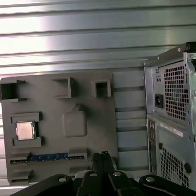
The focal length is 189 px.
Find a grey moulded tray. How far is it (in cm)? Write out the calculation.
Pixel: (86, 94)
Endpoints: (4, 132), (115, 121)
Size in the image = √((115 − 4)² + (132 − 121)²) = 112 px
Physical size ≈ 21.8 cm
Distance = focal length × physical size / size in the image = 189 × 21.8 / 112 = 36.8 cm
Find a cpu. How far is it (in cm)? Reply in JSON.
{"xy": [24, 131], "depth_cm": 35.3}
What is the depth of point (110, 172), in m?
0.115
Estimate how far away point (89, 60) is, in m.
0.376
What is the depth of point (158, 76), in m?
0.334
